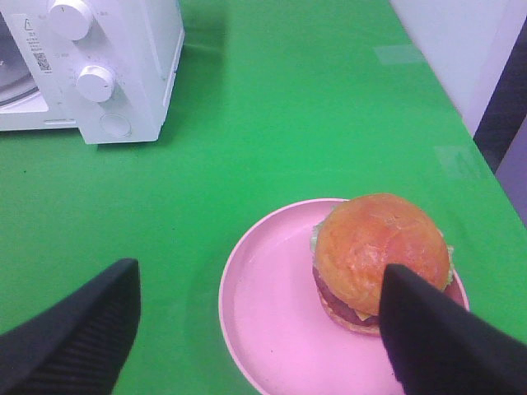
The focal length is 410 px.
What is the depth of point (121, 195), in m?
0.48
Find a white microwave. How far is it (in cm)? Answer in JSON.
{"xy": [88, 65], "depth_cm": 43.8}
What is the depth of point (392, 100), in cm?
56.9
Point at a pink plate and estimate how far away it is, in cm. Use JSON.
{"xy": [290, 350], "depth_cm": 34.3}
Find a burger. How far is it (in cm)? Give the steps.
Pixel: (374, 230)
Edge pixels: (319, 295), (431, 219)
Span in pixels = √((431 - 319)² + (295 - 219)²) = 135 px
Real span ≈ 10.9 cm
Distance from the camera = focal length · real span / span in pixels = 410 · 10.9 / 135 = 33.1 cm
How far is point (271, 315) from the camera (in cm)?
36.3
